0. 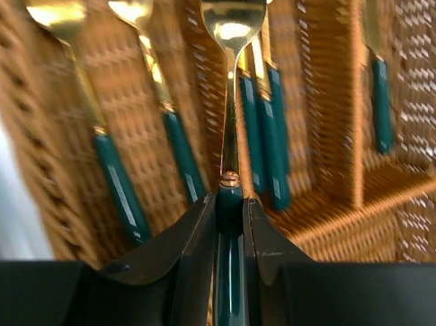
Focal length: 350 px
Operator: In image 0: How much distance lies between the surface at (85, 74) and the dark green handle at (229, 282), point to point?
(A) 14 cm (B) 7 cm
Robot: A
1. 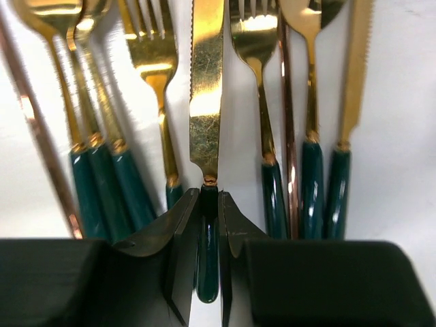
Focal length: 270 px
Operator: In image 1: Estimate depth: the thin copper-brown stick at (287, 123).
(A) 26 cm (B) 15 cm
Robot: B
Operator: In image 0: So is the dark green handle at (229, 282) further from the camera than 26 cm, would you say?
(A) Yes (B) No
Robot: B
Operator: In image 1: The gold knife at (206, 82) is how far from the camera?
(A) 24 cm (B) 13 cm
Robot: B
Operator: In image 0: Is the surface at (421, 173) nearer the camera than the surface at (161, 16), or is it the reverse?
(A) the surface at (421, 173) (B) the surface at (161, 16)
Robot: B
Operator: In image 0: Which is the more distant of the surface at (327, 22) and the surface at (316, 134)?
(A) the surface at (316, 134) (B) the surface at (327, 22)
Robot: A
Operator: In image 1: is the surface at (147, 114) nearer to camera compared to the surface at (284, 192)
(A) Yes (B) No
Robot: A
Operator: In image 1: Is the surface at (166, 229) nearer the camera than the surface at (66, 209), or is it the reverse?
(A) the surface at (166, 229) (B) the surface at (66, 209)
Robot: A
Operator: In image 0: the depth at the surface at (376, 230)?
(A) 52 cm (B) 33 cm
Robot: B
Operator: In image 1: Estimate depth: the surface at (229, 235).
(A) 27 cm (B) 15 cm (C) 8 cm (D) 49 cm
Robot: C
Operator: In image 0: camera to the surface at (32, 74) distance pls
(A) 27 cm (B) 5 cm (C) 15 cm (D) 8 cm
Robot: C
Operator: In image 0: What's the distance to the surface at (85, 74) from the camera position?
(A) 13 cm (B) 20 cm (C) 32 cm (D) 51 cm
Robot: B
